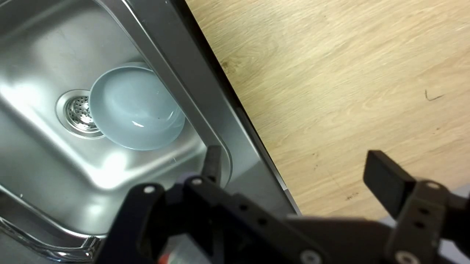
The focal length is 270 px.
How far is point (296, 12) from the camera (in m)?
0.440
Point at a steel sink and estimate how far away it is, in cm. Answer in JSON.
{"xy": [40, 48], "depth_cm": 51.4}
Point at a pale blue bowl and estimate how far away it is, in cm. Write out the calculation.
Pixel: (137, 106)
Endpoints: (105, 72), (161, 147)
Span in the image = √((161 − 105)² + (147 − 72)²) = 94 px
True span ≈ 19.5 cm
Depth = focal length × true span ÷ span in the image = 270 × 19.5 ÷ 94 = 56.0 cm
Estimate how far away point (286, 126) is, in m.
0.540
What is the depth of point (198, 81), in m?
0.465
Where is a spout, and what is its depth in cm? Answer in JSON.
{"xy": [40, 250], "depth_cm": 42.2}
